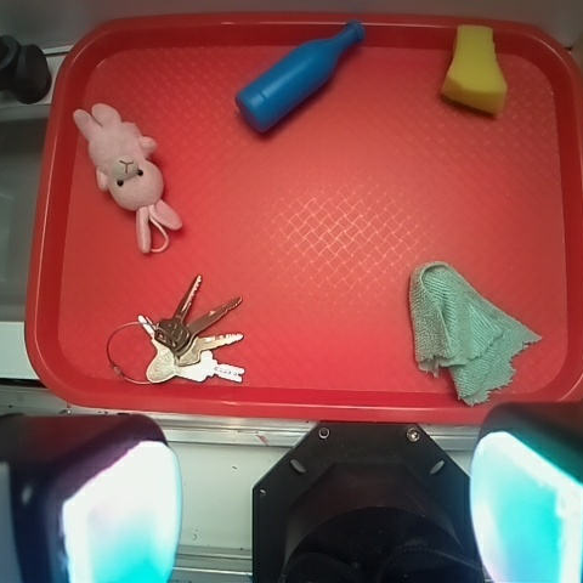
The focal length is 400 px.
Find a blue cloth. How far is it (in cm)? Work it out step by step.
Pixel: (464, 332)
Edges: (409, 296), (512, 378)
Size in the image = √((512 − 409)² + (378 − 296)²) = 132 px
Actual size ≈ 9.4 cm
Depth = focal length × actual size ÷ size in the image = 400 × 9.4 ÷ 132 = 28.5 cm
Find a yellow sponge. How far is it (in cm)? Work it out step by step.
Pixel: (474, 72)
Edges: (452, 61), (501, 74)
Size in the image = √((501 − 452)² + (74 − 61)²) = 51 px
Actual size ≈ 3.9 cm
Depth = focal length × actual size ÷ size in the image = 400 × 3.9 ÷ 51 = 30.6 cm
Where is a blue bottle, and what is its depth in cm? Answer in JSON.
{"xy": [294, 79], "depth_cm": 28.9}
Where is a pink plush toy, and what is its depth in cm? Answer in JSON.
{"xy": [128, 176], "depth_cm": 28.0}
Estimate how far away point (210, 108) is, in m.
0.307
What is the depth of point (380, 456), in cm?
27.2
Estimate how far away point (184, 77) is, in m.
0.310
